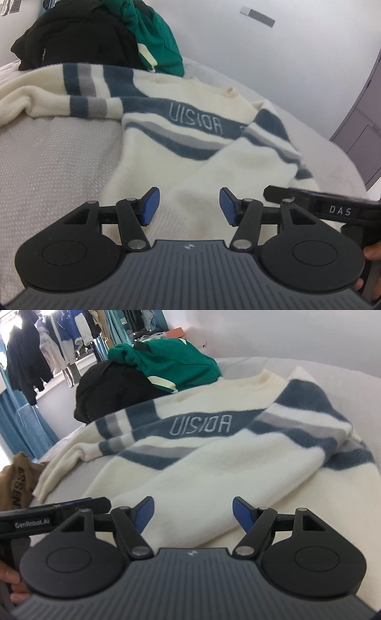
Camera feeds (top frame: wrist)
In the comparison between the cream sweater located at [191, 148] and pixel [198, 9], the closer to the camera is the cream sweater located at [191, 148].
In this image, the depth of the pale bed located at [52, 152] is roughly 9 inches.
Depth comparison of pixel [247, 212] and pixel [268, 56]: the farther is pixel [268, 56].
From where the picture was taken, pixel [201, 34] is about 61 inches away.
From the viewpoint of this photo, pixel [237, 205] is 4 inches away.
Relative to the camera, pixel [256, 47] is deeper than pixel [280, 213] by 53 inches.
